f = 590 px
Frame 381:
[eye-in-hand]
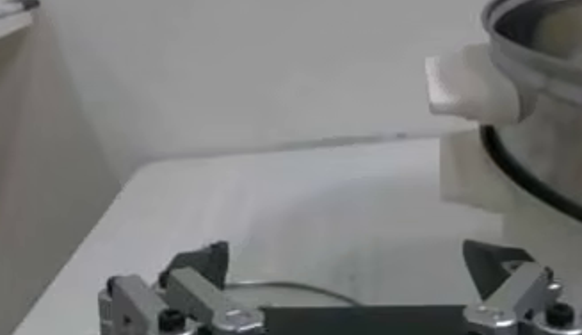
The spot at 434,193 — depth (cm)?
58.3
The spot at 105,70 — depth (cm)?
71.4
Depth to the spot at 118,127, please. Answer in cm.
74.8
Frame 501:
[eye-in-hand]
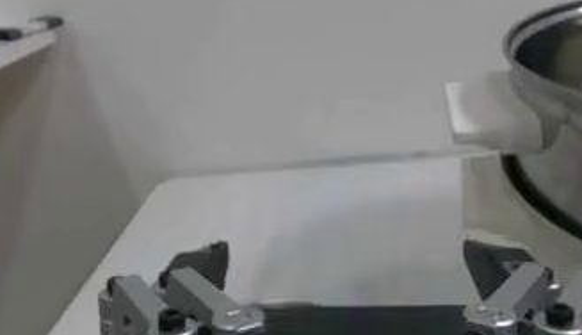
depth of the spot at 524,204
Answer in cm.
31.4
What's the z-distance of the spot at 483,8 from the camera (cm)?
62.5
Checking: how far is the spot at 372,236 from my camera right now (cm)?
57.7
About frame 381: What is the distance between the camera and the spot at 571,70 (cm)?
23.7
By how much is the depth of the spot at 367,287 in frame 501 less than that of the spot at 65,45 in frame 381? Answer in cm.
19.7
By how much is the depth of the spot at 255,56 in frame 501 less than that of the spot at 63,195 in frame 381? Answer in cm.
11.5
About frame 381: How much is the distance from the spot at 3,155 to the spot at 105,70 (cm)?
19.7
